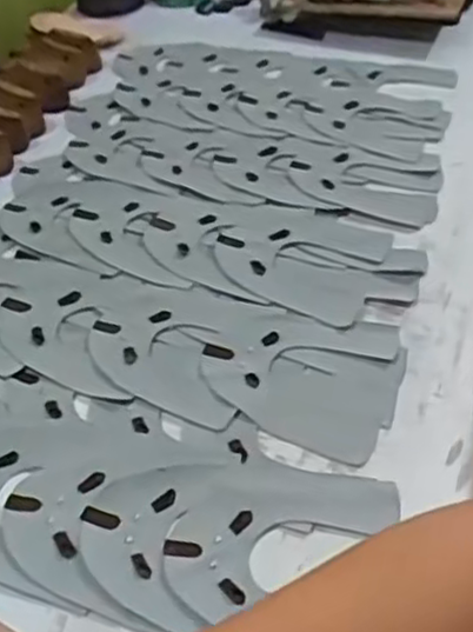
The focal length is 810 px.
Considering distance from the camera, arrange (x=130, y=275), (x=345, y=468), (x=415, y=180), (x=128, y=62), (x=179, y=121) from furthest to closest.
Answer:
(x=128, y=62)
(x=179, y=121)
(x=415, y=180)
(x=130, y=275)
(x=345, y=468)

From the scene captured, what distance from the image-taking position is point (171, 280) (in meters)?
0.789

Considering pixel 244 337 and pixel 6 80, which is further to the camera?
pixel 6 80

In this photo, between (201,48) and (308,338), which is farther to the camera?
(201,48)

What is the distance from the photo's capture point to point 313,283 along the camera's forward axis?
2.555 ft

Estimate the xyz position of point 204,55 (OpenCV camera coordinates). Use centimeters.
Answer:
(-4.7, -37.7, 117.6)

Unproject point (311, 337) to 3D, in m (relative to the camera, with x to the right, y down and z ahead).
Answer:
(0.067, 0.019, 0.726)

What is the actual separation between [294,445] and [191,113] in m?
0.548

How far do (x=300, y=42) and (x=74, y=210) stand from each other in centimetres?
48.8

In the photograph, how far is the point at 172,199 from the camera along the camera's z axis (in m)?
0.890

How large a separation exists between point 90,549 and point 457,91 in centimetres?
79.7

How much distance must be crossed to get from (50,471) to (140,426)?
0.264 ft

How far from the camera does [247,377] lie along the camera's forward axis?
0.688m

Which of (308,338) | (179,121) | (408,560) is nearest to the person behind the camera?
(408,560)

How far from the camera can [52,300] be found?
76.9 centimetres

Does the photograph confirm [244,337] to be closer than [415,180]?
Yes

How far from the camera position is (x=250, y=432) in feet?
2.113

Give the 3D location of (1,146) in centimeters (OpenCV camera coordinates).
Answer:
(-27.3, -19.7, 94.3)

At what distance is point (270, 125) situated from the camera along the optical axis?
1014 millimetres

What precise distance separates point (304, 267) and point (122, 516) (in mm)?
322

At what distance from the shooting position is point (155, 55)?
1.164m

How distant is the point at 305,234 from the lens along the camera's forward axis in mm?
834

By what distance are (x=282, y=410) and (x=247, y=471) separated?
6.9 cm
